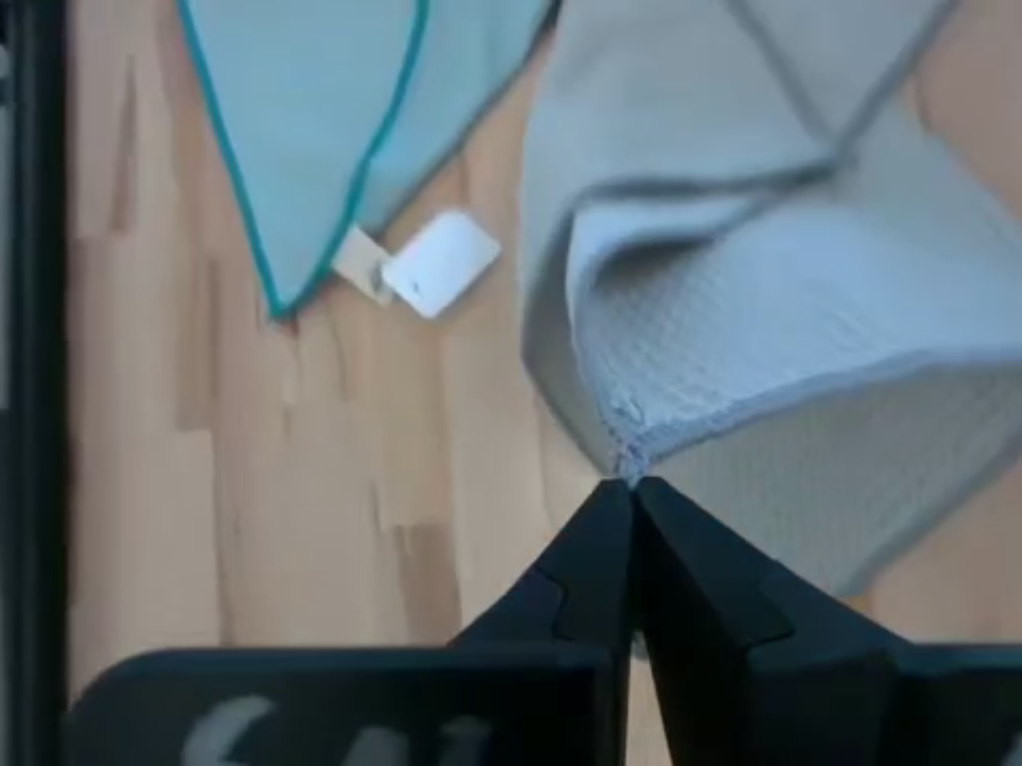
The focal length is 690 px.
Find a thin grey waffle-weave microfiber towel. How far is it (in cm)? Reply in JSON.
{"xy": [829, 413], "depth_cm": 26.6}
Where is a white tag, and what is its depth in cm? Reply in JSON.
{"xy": [452, 252], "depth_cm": 32.7}
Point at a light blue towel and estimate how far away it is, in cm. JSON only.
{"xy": [352, 84], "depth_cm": 35.2}
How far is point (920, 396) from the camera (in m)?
0.256
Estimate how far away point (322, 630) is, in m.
0.327
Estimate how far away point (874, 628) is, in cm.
6.0
